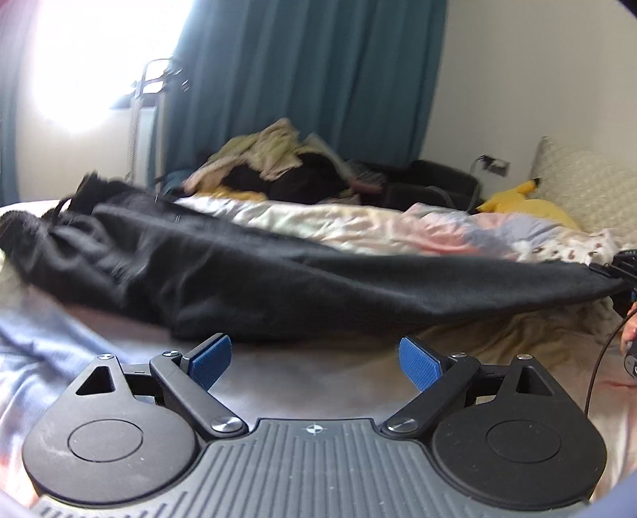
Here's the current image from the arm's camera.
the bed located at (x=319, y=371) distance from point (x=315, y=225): 13.7 in
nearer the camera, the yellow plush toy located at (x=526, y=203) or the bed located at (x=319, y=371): the bed
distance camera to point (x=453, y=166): 65.1 in
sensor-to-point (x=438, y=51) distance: 60.7 in
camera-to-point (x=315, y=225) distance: 21.7 in
